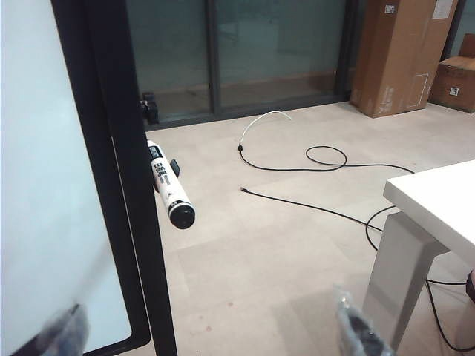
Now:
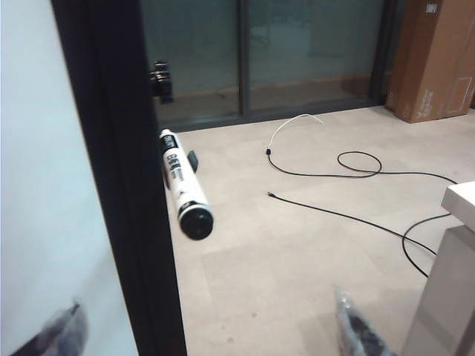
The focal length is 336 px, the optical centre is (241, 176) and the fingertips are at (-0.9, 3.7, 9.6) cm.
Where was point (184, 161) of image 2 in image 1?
[168, 168]
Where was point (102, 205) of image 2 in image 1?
[102, 206]
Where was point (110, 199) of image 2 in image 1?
[109, 201]
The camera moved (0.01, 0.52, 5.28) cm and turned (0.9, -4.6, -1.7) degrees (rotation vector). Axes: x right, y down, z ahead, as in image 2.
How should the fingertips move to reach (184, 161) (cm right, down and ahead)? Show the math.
Match in image 1: (168, 168)
Lens distortion: small
Without the rotation = (168, 168) rotated by (-0.9, 4.6, 1.7) degrees = (196, 172)
Shift in x = 196 - 184 = 12 px
Pixels from centre = 196 - 241 = -45 px
Depth = (focal length · move right - pixels from centre · move ahead) / shift = (336 · 0.01 - (-45) · 5.28) / 12 = (3.36 - (-237.6)) / 12 = 240.96 / 12 = 20.1 cm
Right of the camera = (x - centre x) · depth / focal length = (184 - 241) · 20.1 / 336 = -3.4 cm
Down from the camera = (y - centre y) · depth / focal length = (161 - 176) · 20.1 / 336 = -0.9 cm
From the fingertips = (right, down, depth) - fingertips = (-3.4, -0.9, 20.1) - (-0.9, 3.7, 9.6) = (-2.5, -4.6, 10.5) cm
Is that point where the fingertips would close? no
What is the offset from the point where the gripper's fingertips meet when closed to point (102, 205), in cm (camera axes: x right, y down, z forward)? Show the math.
Match in image 1: (102, 206)
Lens distortion: small
Without the rotation = (102, 206) rotated by (-0.9, 4.6, 1.7) degrees = (132, 207)
Shift in x = 132 - 102 = 30 px
Pixels from centre = 132 - 241 = -109 px
Depth = (focal length · move right - pixels from centre · move ahead) / shift = (336 · 0.01 - (-109) · 5.28) / 30 = (3.36 - (-575.52)) / 30 = 578.88 / 30 = 19.3 cm
Right of the camera = (x - centre x) · depth / focal length = (102 - 241) · 19.3 / 336 = -8.0 cm
Down from the camera = (y - centre y) · depth / focal length = (205 - 176) · 19.3 / 336 = 1.7 cm
From the fingertips = (right, down, depth) - fingertips = (-8.0, 1.7, 19.3) - (-0.9, 3.7, 9.6) = (-7.1, -2.0, 9.7) cm
Is that point where the fingertips would close? no
